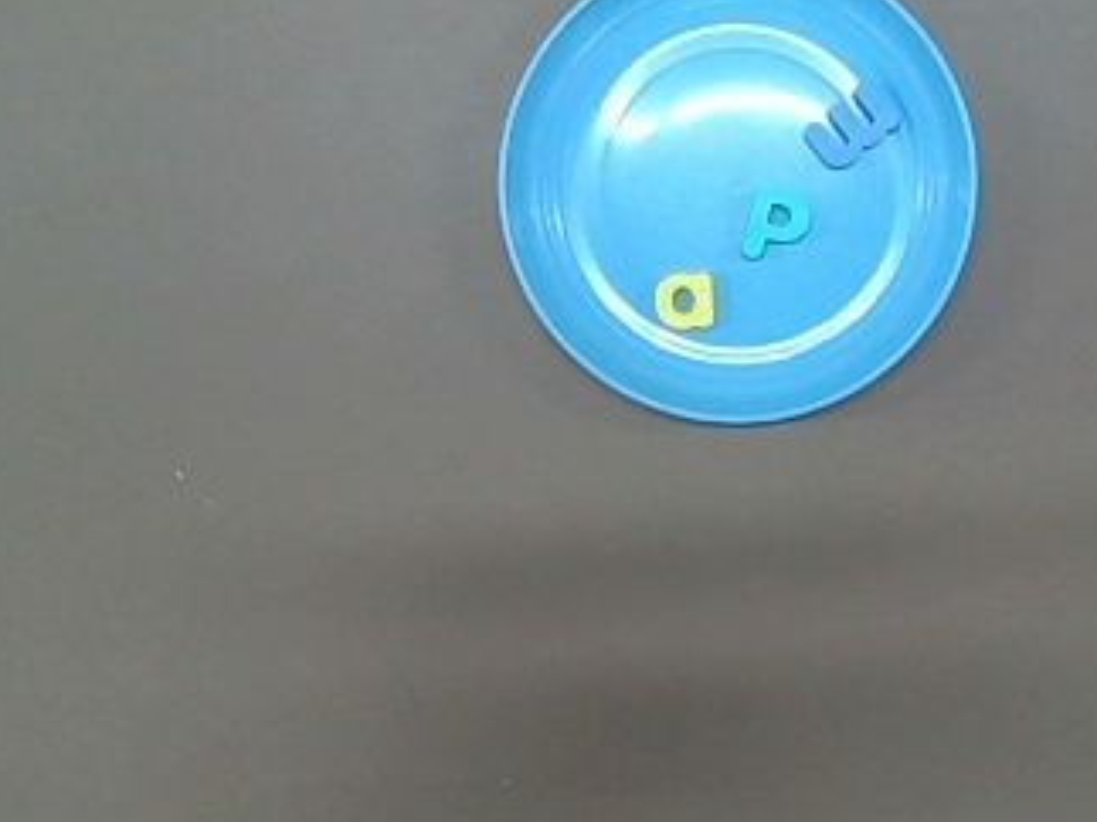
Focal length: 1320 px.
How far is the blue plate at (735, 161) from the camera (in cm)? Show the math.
True size ~ 19.7 cm
Opposite edges: (500, 183), (976, 183)
Size in pixels = 976 - 500 = 476 px
Distance from the camera = focal length * true size / size in pixels = 1320 * 19.7 / 476 = 54.6 cm
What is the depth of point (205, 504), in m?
0.586
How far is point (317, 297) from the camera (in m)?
0.574
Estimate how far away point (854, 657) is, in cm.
58.9
